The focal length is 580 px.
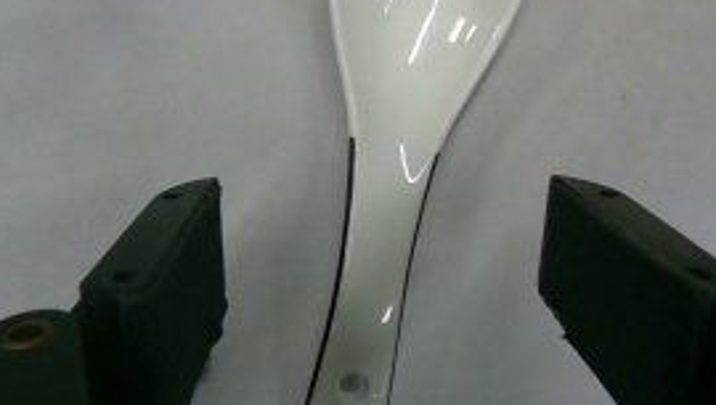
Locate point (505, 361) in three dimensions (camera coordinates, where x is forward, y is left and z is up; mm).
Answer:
(133, -33, -36)

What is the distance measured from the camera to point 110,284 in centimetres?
6.5

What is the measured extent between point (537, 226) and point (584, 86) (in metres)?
0.035

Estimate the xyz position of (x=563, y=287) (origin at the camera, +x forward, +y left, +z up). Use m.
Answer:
(0.096, -0.033, -0.014)

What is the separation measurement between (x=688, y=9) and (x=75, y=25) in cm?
14.4

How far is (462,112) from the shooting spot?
133mm

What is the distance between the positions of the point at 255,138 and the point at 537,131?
6.5cm

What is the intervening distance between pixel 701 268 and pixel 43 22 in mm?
130

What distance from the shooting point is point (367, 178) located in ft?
0.426

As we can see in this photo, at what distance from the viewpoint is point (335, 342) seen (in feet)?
0.421

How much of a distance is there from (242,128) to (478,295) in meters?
0.065

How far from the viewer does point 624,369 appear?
3.21 inches

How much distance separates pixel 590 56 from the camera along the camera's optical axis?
137 mm

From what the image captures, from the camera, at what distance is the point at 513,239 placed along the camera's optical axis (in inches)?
5.27

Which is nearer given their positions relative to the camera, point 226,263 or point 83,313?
point 83,313

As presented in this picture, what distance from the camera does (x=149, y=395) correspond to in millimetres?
67

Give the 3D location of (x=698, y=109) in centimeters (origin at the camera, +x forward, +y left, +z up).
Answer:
(14.0, -8.2, 2.3)

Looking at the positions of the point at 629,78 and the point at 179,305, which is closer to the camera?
the point at 179,305

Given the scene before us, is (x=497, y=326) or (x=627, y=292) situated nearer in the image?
(x=627, y=292)

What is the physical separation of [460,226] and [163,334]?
0.260 ft

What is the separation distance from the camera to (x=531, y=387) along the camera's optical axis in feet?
0.439
